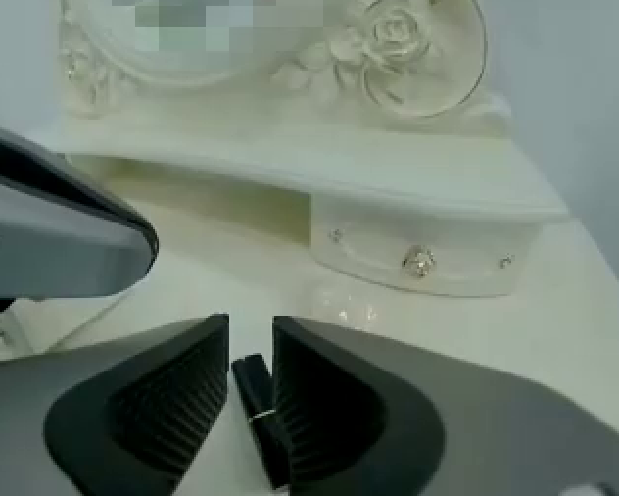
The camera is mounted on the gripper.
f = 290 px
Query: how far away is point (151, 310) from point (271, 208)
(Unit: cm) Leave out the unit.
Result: 17.3
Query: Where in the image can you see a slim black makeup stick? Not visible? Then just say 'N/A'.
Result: (257, 408)
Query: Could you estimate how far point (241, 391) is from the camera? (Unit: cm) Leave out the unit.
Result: 16.9
